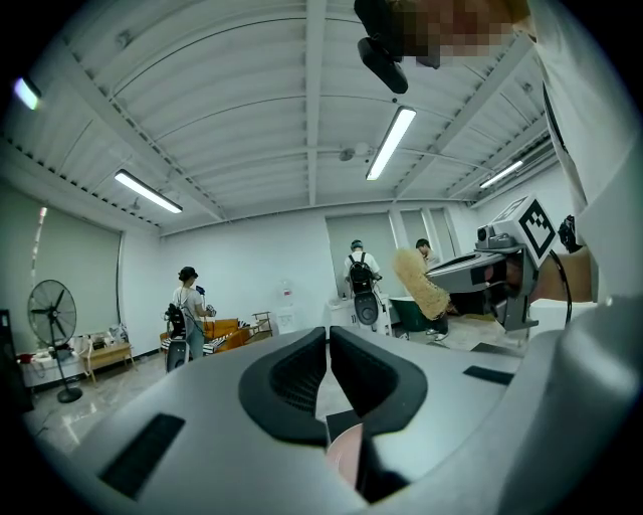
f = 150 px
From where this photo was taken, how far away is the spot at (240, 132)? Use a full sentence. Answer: The spot at (240, 132) sits 4.0 ft from the camera.
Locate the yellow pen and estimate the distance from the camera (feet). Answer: The camera can't see the yellow pen from here.
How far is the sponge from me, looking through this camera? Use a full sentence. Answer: The sponge is at a depth of 0.5 ft.
